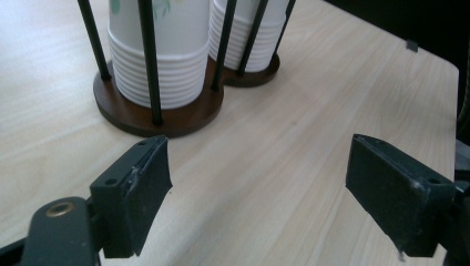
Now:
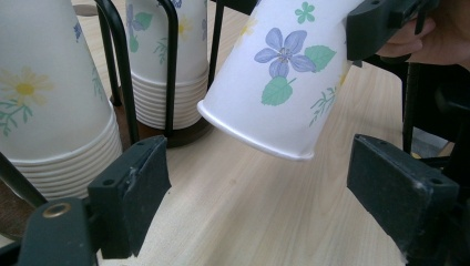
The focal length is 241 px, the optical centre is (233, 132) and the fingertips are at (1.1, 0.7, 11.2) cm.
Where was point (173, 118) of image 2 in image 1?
[247, 58]
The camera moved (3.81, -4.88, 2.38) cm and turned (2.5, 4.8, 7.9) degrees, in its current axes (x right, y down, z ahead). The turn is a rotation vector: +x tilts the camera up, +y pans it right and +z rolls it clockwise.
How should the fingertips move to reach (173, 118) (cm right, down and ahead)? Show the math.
In image 1: (247, 58)
Lens distortion: small
Corrected for the turn = (247, 58) rotated by (-2.5, -4.8, -7.9) degrees = (217, 69)
Shift in y = 69 - 118 = -49 px
Pixels from centre = 69 - 132 = -63 px
Depth = (focal length × move down - pixels from centre × move ahead) / shift = (241 × (-4.88) - (-63) × 2.38) / (-49) = (-1176.08 - (-149.94)) / (-49) = -1026.14 / (-49) = 20.9 cm
Right of the camera = (x - centre x) × depth / focal length = (173 - 233) × 20.9 / 241 = -5.2 cm
Down from the camera = (y - centre y) × depth / focal length = (118 - 132) × 20.9 / 241 = -1.2 cm
From the fingertips = (right, down, depth) - fingertips = (-5.2, -1.2, 20.9) - (1.1, 0.7, 11.2) = (-6.3, -1.9, 9.7) cm
Between the fingers? no
